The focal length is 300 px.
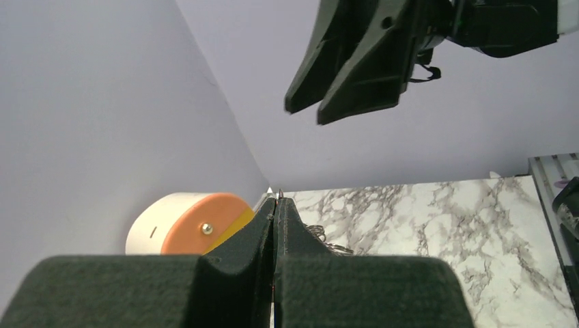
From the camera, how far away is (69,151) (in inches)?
21.68

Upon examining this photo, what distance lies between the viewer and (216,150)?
863 millimetres

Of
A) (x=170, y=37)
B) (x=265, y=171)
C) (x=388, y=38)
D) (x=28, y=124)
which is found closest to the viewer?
(x=388, y=38)

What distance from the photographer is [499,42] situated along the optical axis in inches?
9.76

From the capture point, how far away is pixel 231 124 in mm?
931

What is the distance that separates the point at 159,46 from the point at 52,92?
28.2 centimetres

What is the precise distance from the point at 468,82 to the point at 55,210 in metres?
0.852

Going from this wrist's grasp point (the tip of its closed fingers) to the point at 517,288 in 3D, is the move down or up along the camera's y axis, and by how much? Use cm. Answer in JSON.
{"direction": "down", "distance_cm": 16.5}

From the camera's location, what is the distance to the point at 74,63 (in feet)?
1.870

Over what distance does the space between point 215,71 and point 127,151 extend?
14.56 inches

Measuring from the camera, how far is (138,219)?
61.3 cm

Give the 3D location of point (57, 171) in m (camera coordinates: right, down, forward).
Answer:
(-0.426, 0.006, 0.531)

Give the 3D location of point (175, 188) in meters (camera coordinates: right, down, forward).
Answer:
(-0.291, 0.051, 0.738)

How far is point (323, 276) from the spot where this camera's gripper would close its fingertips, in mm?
118

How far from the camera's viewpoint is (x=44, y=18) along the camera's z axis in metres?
0.535

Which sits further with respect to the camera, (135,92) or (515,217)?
(135,92)

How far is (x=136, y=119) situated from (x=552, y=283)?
82.4cm

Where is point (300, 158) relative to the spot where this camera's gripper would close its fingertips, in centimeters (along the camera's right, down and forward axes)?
(3.4, -4.9, 78.7)

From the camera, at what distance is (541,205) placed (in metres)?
0.559

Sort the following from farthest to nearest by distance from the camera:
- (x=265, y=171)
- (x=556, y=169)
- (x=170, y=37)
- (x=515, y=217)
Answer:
(x=265, y=171)
(x=170, y=37)
(x=556, y=169)
(x=515, y=217)

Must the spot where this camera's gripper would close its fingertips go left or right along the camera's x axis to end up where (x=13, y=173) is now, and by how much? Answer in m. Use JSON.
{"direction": "left", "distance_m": 0.449}

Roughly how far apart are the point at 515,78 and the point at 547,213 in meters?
0.271

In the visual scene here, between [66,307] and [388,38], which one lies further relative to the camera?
[388,38]

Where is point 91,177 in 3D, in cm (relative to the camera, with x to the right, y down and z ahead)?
(-39.5, 1.9, 57.7)

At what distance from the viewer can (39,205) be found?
506 mm

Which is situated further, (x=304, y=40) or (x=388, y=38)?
(x=304, y=40)

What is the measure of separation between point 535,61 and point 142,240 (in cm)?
82.6
